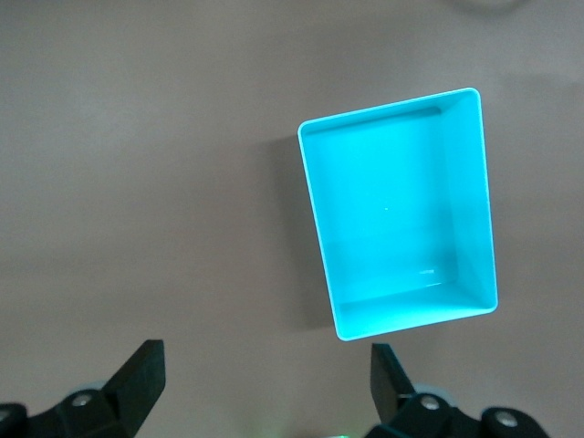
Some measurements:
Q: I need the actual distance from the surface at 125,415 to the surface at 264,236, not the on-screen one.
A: 473 mm
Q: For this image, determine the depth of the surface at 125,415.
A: It's about 117 mm away.
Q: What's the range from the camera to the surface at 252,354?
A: Approximately 630 mm.
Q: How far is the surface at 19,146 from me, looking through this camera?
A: Close to 551 mm.
